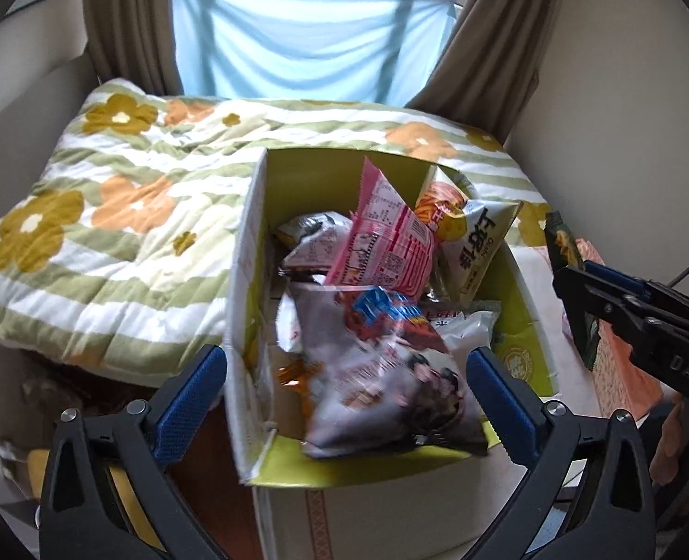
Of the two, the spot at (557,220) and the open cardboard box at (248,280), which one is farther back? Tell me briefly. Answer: The more distant is the open cardboard box at (248,280).
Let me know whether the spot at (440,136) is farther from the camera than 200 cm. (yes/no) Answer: No.
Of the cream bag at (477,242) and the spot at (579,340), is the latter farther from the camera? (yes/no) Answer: No.
